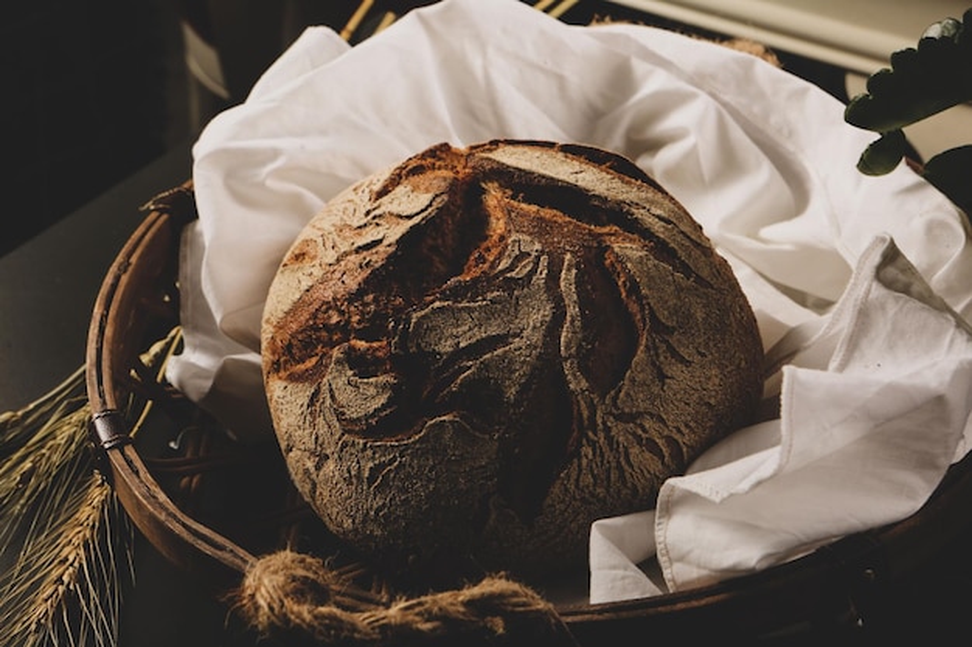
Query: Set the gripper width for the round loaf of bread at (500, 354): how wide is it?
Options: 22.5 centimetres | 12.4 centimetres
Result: 22.5 centimetres
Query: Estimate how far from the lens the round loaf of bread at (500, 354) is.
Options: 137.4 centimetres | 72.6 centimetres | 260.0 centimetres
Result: 72.6 centimetres
